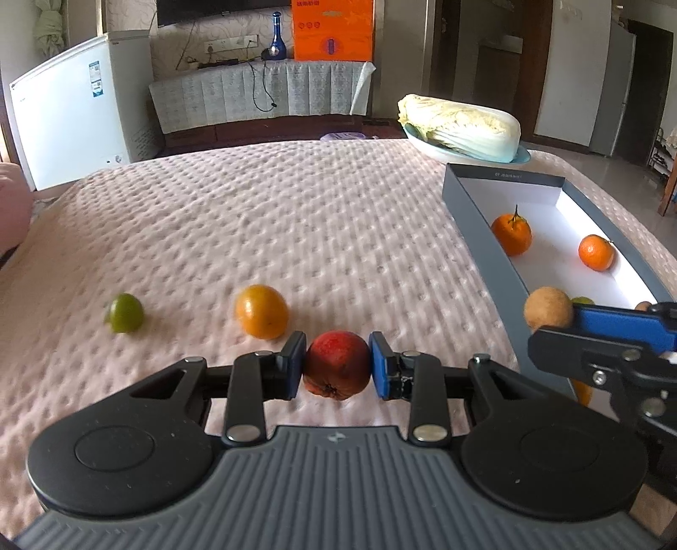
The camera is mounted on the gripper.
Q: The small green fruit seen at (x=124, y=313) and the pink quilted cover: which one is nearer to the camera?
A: The small green fruit.
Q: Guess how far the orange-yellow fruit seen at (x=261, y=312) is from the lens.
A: That's 18.5 cm.
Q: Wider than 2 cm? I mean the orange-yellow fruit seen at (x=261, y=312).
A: Yes
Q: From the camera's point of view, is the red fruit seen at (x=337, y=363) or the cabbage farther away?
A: The cabbage.
